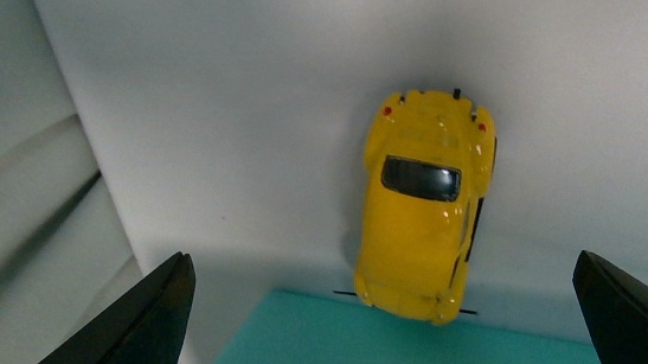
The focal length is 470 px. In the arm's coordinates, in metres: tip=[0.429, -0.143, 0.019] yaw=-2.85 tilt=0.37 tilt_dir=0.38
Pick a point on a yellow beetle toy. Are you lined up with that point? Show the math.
Yellow beetle toy: at (428, 204)
Where the gripper would land: (432, 125)
Offset right in the image ≈ 0.004 m
Offset up in the image ≈ -0.021 m
Image right, in the arm's axes = (cos(yaw), sin(yaw)) = (cos(-2.85), sin(-2.85)) = (-0.958, -0.287)
Image up, in the arm's axes = (-sin(yaw), cos(yaw)) = (0.287, -0.958)
Move = offset right × image right + offset up × image up = 0.004 × (-0.958, -0.287) + (-0.021) × (0.287, -0.958) = (-0.010, 0.019) m
New position = tip + move = (0.429, -0.143) + (-0.010, 0.019) = (0.419, -0.124) m
Length of the move = √((-0.010)² + 0.019²) = 0.021 m
Lined up (within 0.02 m)? 0.021 ≥ 0.02, so no
